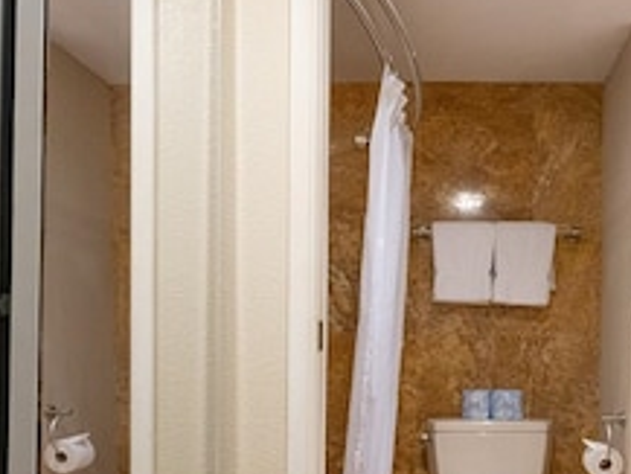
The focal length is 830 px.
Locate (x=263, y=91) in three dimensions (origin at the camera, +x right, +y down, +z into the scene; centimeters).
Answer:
(-9, -28, 175)

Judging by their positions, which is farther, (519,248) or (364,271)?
(519,248)

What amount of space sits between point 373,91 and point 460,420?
1.49 meters

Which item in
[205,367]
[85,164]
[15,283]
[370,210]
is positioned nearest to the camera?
[15,283]

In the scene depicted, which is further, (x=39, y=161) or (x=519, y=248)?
(x=519, y=248)

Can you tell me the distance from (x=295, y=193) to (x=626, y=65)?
6.31 ft

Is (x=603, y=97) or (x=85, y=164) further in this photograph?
(x=603, y=97)

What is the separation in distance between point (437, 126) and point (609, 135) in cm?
74

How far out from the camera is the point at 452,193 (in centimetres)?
366

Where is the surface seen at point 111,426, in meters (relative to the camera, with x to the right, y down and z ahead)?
(-0.31, 0.30, 1.34)

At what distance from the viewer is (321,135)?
1762 millimetres

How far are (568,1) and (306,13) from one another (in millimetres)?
1426

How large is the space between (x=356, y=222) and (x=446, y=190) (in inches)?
16.5

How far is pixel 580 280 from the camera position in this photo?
3.49 metres

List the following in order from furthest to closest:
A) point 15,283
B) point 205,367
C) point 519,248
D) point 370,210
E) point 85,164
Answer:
point 519,248 → point 370,210 → point 205,367 → point 85,164 → point 15,283

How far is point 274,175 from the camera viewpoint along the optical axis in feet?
5.66

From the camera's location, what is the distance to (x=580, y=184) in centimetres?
353

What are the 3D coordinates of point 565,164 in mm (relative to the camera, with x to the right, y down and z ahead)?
(1095, -317, 3558)

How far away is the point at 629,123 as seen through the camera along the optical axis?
9.85 feet

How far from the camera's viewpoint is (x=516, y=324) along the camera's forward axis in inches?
139

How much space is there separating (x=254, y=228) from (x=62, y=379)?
636 mm

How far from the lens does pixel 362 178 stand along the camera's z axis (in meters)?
3.75

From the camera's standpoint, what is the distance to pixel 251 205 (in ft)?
5.67
